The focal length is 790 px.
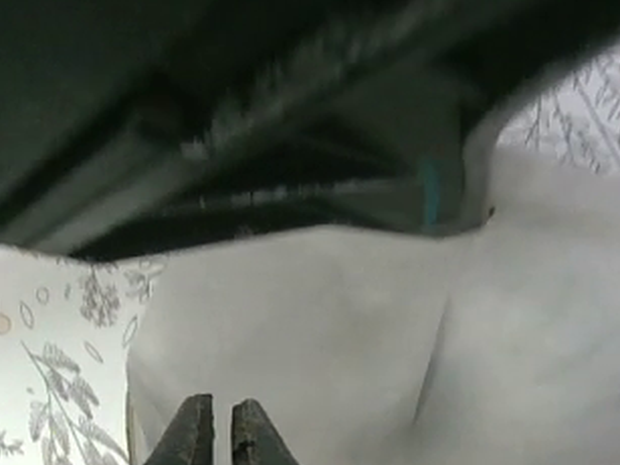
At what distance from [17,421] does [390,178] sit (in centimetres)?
26.2

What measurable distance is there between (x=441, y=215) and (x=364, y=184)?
0.020m

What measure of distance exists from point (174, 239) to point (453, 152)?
43 mm

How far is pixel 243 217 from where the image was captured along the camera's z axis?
0.413ft

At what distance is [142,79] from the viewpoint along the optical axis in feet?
0.212

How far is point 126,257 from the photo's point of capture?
0.386 ft

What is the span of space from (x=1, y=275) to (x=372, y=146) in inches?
10.42

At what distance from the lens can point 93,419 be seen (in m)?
0.321

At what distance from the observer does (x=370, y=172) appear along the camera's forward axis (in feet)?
0.387

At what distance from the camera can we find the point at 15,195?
8.4cm

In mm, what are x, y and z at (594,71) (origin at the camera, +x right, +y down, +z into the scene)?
(107, -60, 320)

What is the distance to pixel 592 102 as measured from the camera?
1.040 ft

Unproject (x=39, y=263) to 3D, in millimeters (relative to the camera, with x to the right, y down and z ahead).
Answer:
(-116, 13, 330)

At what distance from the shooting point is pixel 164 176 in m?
0.080

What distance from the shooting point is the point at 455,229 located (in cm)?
14.3

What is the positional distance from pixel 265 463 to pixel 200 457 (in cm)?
1.2

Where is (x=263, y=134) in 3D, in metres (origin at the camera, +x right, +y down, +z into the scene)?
(-0.004, -0.008, 0.071)
